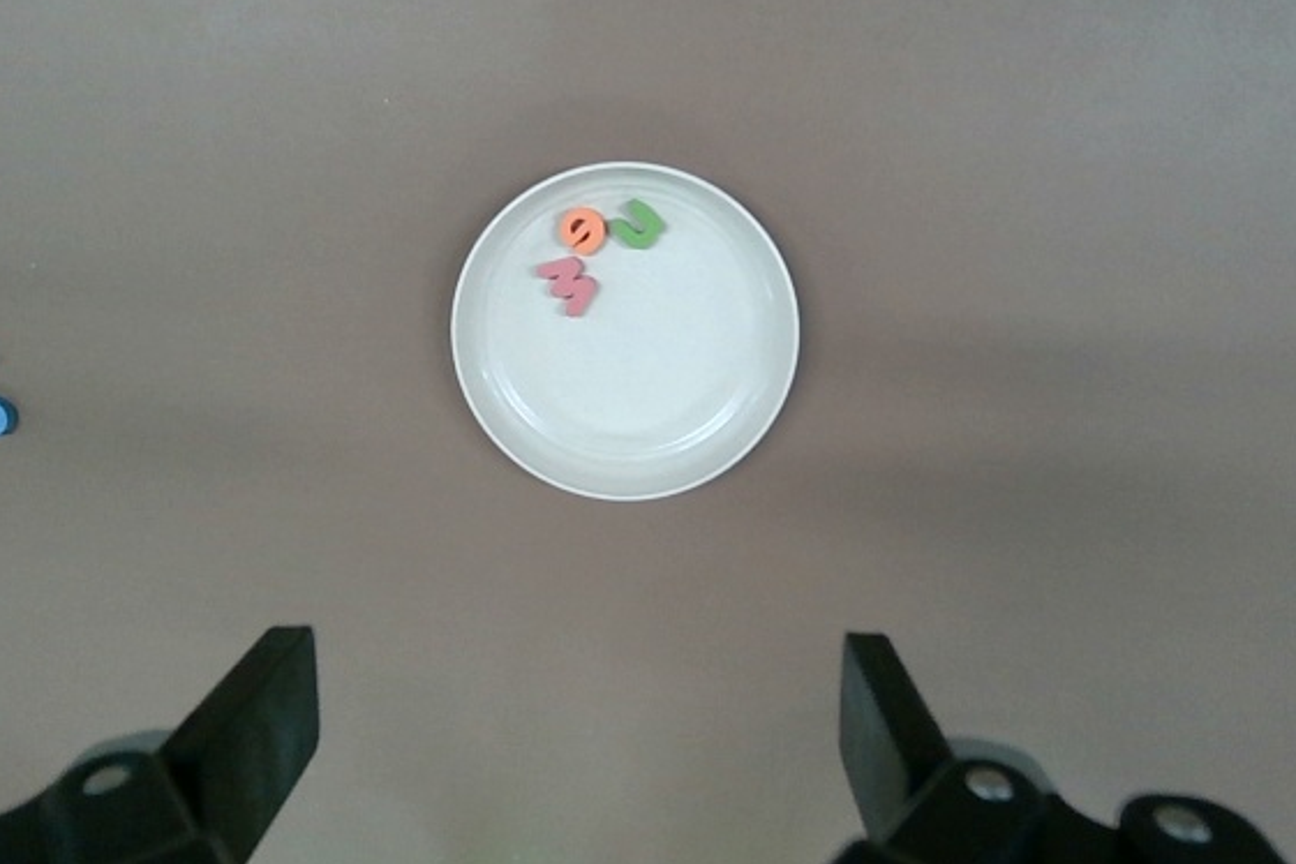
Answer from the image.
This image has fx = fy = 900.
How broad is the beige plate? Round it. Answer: 0.20 metres
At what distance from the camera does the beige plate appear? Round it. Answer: 0.54 metres
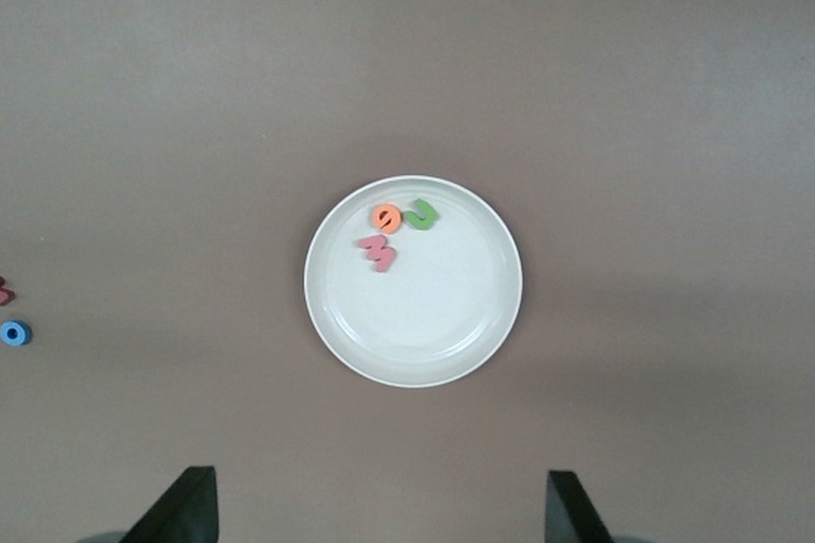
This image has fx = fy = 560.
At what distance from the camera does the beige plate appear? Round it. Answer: 0.54 metres
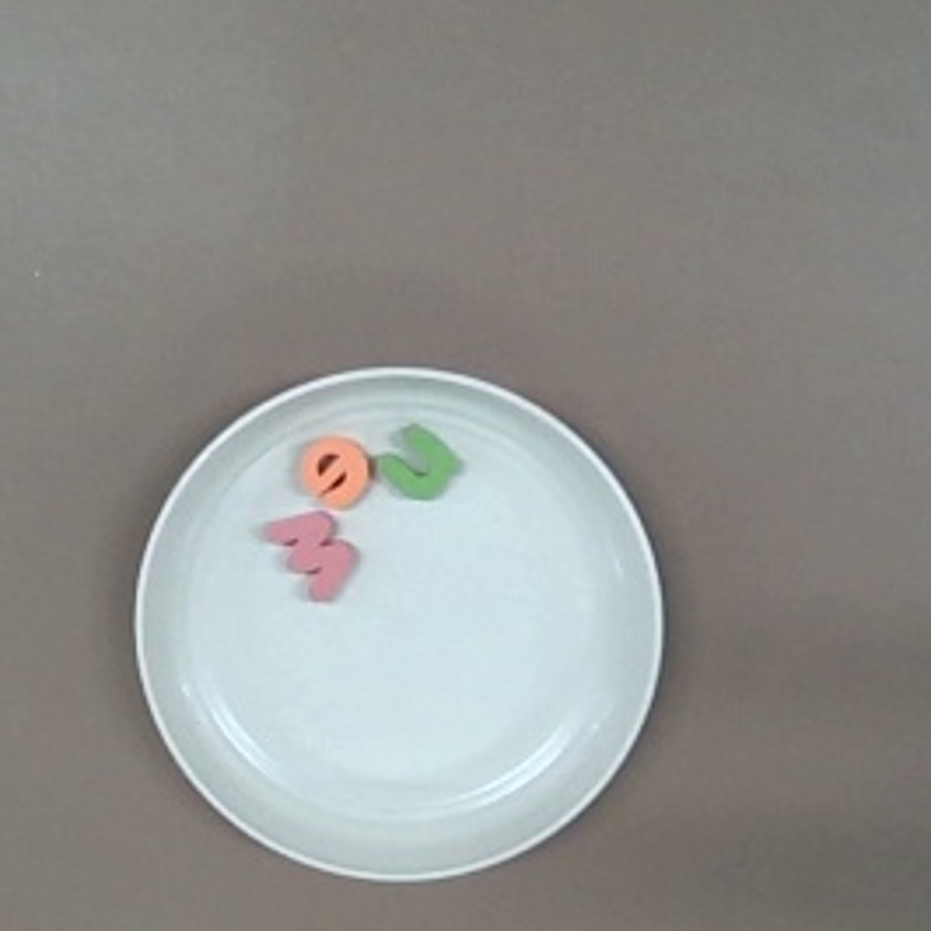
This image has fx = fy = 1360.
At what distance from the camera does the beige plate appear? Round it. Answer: 0.54 metres
